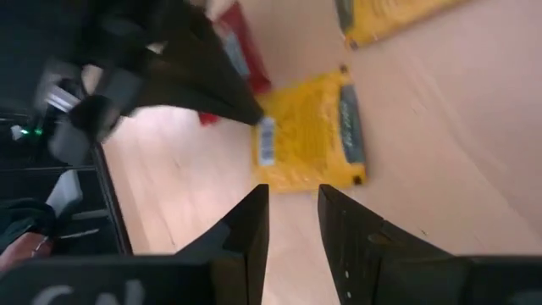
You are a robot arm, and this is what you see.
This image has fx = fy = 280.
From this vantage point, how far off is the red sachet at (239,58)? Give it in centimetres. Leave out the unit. 18.8
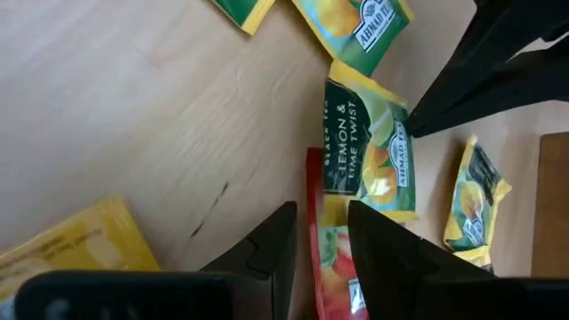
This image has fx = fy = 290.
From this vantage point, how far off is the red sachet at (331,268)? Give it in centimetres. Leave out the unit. 11.2
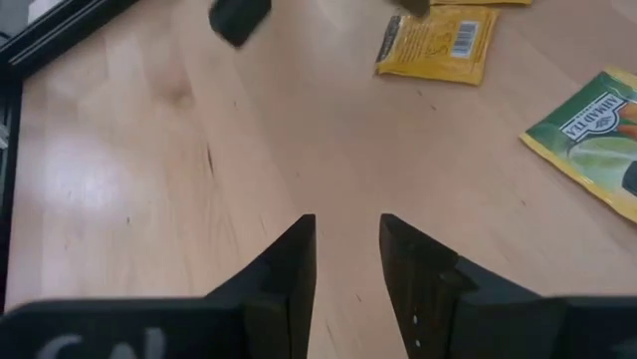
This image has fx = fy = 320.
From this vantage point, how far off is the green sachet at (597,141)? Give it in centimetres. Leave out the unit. 17.1
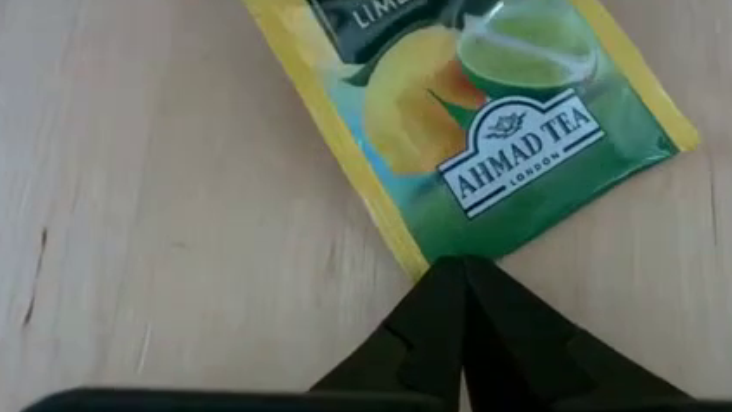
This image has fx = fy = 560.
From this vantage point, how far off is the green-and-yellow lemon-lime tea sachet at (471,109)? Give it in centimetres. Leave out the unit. 11.3
